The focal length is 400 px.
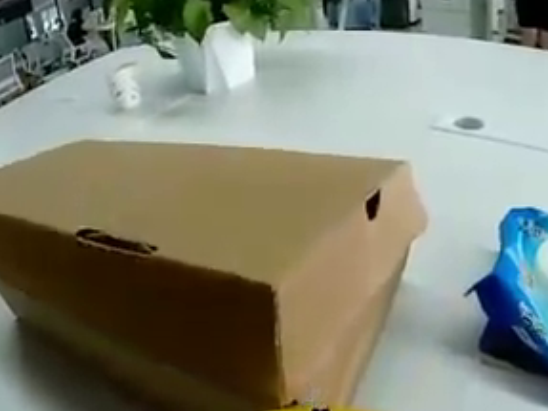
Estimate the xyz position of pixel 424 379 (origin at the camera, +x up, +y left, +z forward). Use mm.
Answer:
(-97, -82, 198)

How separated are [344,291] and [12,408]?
25.6 cm

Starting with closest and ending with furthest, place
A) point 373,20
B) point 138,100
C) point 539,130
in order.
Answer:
point 539,130, point 138,100, point 373,20

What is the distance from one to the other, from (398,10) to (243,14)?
156.45 inches

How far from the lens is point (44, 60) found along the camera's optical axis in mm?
4482

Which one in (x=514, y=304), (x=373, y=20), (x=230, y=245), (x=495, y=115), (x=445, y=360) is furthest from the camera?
(x=373, y=20)

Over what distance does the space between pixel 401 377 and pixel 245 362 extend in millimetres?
137

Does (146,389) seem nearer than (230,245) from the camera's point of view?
No

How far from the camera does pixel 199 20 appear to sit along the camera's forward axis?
1.792 feet

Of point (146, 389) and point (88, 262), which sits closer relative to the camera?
point (88, 262)

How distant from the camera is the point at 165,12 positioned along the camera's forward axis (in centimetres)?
60.7

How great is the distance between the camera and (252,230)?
123 mm

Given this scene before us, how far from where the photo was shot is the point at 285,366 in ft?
0.33

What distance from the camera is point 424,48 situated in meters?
0.82

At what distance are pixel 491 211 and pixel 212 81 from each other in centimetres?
54.7

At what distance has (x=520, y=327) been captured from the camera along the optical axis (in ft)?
0.56

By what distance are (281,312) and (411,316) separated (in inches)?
6.69

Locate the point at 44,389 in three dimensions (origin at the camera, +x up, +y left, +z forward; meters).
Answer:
(-0.125, 0.164, 0.229)

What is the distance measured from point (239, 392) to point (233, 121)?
0.50m

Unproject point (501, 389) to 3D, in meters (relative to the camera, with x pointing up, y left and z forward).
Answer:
(-0.101, -0.122, 0.179)

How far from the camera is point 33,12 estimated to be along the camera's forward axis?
484.2cm

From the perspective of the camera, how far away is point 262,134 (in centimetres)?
51.3

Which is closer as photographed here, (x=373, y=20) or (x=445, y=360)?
(x=445, y=360)
